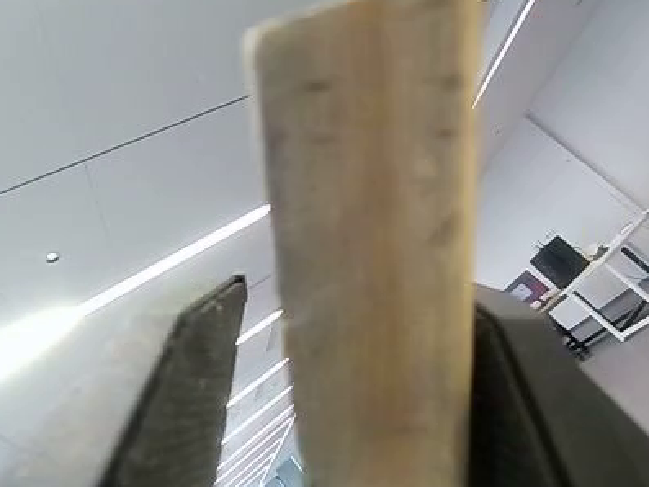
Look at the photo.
Please determine how far apart point <383, 309> and point <196, 420> are. (in centimeters) From point <383, 309> to point <196, 420> it is 3.6 centimetres.
distance from camera to point <384, 149>? (in centimeters) The distance from the camera to point <384, 149> is 6.4 centimetres.
What's the camera depth reading for point <175, 363>? (in centimeters) Relative to the camera, point <175, 363> sits at a depth of 7.1 centimetres.
Depth to point <442, 464>, please. (in centimeters) From where the picture was taken, point <442, 464> is about 7.2 centimetres away.
camera to point <398, 339> distance pls
(in centimeters) From where the picture was taken, point <398, 339> is about 6.7 centimetres away.
I'd like to know the distance between point <175, 363> and point <442, 464>. (in centimeters) Point <175, 363> and point <442, 464> sit about 4.1 centimetres from each other.
distance from camera to point <383, 309>? (in centimeters) The z-distance from the camera to point <383, 309> is 6.6 centimetres.
